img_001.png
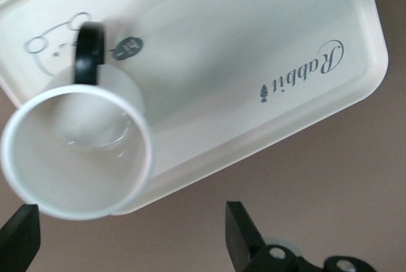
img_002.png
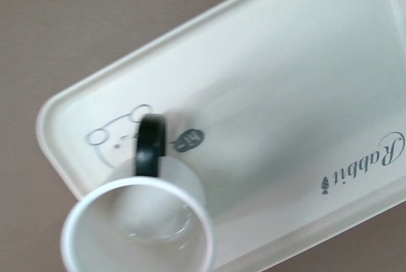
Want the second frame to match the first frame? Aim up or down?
down

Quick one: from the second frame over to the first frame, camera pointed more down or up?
down

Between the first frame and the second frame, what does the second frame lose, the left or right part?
right

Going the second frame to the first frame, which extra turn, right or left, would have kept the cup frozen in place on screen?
left

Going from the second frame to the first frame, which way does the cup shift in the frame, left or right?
left

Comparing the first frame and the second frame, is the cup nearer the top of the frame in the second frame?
no

